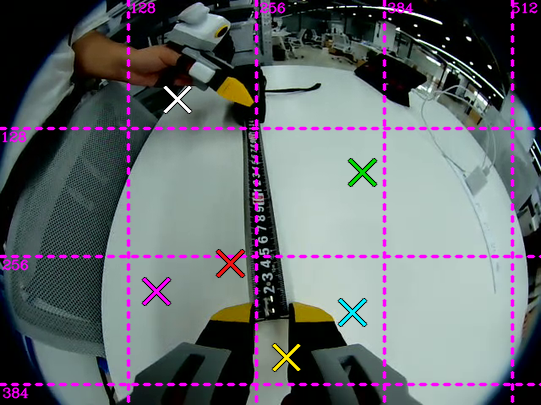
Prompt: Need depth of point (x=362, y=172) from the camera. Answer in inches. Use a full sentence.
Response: From the look of it, point (x=362, y=172) is 7.6 inches from the camera.

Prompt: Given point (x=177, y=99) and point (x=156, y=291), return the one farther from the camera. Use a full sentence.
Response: Of point (x=177, y=99) and point (x=156, y=291), the one with the larger depth is point (x=177, y=99).

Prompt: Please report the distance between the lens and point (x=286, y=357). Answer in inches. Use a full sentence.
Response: In this image, the depth of point (x=286, y=357) is roughly 4.2 inches.

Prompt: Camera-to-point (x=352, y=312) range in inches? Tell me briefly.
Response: Point (x=352, y=312) has a depth from the camera of 4.9 inches.

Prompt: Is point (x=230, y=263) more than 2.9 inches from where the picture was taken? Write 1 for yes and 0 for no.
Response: 1

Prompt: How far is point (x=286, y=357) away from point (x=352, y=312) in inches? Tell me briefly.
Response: Straight-line distance, point (x=286, y=357) to point (x=352, y=312): 2.6 inches.

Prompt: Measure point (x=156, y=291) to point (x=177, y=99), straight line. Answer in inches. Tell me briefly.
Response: Straight-line distance, point (x=156, y=291) to point (x=177, y=99): 17.1 inches.

